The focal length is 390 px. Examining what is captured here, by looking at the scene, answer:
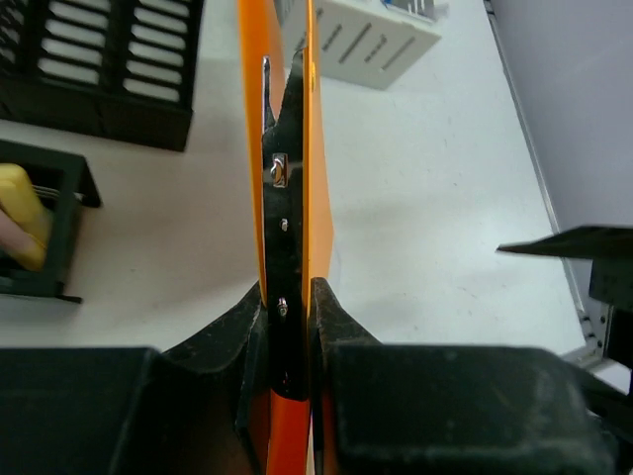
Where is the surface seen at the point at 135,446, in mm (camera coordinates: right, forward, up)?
(-17, 37, -20)

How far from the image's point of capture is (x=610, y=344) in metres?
0.292

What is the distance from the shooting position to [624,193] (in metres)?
0.618

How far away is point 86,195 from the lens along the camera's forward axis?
0.361 metres

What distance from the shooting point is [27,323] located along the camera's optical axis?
14.04 inches

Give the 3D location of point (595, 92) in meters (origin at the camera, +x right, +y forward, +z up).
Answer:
(0.473, 0.633, 0.245)

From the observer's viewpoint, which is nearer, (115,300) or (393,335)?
(115,300)

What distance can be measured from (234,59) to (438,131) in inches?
12.99

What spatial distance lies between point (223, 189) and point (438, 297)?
331 mm

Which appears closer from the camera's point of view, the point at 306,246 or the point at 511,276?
the point at 306,246

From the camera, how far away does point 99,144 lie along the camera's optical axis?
41.2 centimetres

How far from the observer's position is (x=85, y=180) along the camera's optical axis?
0.323 m

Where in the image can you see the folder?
(319,149)

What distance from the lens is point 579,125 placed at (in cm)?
66.2

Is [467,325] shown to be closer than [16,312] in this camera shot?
No

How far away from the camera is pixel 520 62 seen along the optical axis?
2.408 feet

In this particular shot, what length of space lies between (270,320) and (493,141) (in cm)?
66.9

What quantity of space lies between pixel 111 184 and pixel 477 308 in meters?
0.509
